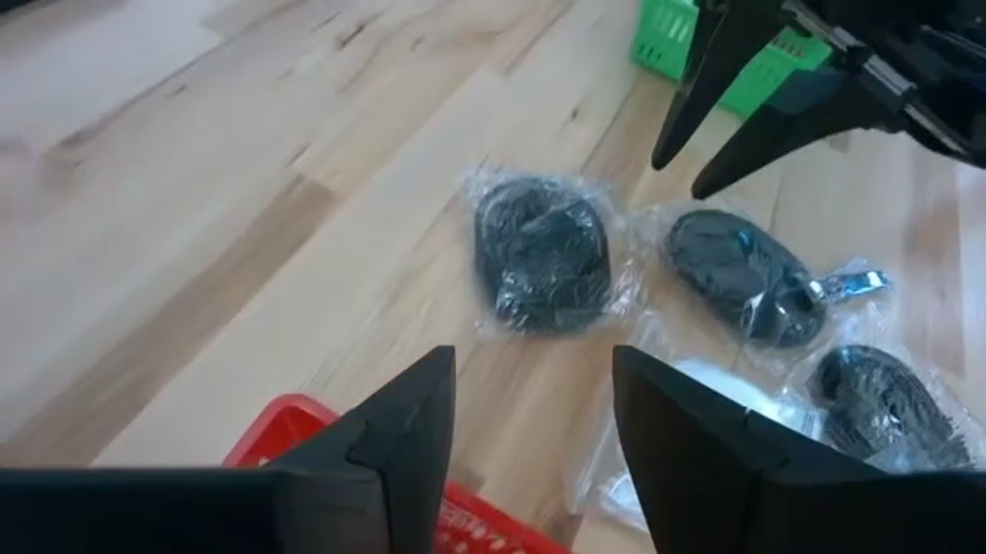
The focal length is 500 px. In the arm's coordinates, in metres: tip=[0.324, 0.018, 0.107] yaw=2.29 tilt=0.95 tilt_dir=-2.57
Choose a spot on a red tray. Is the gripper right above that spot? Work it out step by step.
Red tray: pixel (478, 530)
Going straight down, the gripper lands at: (467, 482)
Gap right in the image ≈ -0.002 m
Gap up in the image ≈ -0.024 m
Image right, in the arm's axes = (cos(yaw), sin(yaw)) = (cos(2.29), sin(2.29)) = (-0.659, 0.752)
Image up, in the arm's axes = (-sin(yaw), cos(yaw)) = (-0.752, -0.659)
Move = gap right × image right + gap up × image up = -0.002 × (-0.659, 0.752) + (-0.024) × (-0.752, -0.659) = (0.019, 0.014) m
New position = tip + move = (0.324, 0.018) + (0.019, 0.014) = (0.343, 0.032) m
Length of the move = √(0.019² + 0.014²) = 0.024 m
Lined up (within 0.02 m)? 0.024 ≥ 0.02, so no
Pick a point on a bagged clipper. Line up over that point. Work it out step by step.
Bagged clipper: pixel (556, 274)
Going straight down, the gripper lands at: (467, 482)
Gap right in the image ≈ 0.042 m
Gap up in the image ≈ 0.099 m
Image right, in the arm's axes = (cos(yaw), sin(yaw)) = (cos(2.29), sin(2.29)) = (-0.659, 0.752)
Image up, in the arm's axes = (-sin(yaw), cos(yaw)) = (-0.752, -0.659)
Move = gap right × image right + gap up × image up = 0.042 × (-0.659, 0.752) + 0.099 × (-0.752, -0.659) = (-0.102, -0.034) m
New position = tip + move = (0.324, 0.018) + (-0.102, -0.034) = (0.222, -0.016) m
Length of the move = √((-0.102)² + (-0.034)²) = 0.108 m
Lined up before moving (within 0.02 m)? 0.108 ≥ 0.02, so no
